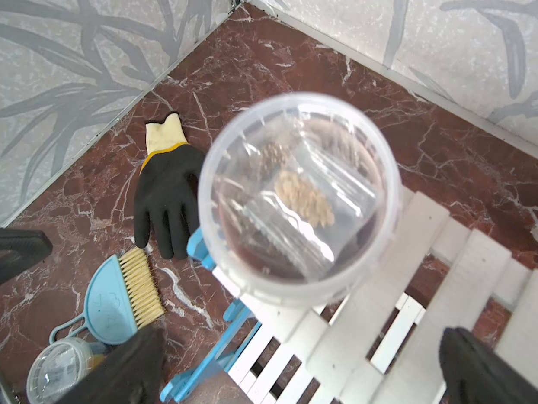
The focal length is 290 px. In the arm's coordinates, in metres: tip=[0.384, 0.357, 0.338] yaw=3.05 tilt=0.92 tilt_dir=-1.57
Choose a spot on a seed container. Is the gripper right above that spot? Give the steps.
Seed container: at (297, 198)
Going straight down, the gripper lands at: (315, 334)
Offset right in the picture: about -0.001 m
Offset up in the picture: about 0.040 m
Picture right, in the arm's axes = (cos(yaw), sin(yaw)) = (cos(3.05), sin(3.05)) = (-0.996, 0.091)
Picture up, in the arm's axes = (-sin(yaw), cos(yaw)) = (-0.091, -0.996)
Move = offset right * picture right + offset up * picture up = -0.001 * (-0.996, 0.091) + 0.040 * (-0.091, -0.996) = (-0.003, -0.040) m
New position = tip + move = (0.384, 0.357) + (-0.003, -0.040) = (0.381, 0.317) m
Distance to move = sqrt((-0.003)^2 + (-0.040)^2) = 0.040 m
Lined up (within 0.02 m)? 0.040 >= 0.02, so no
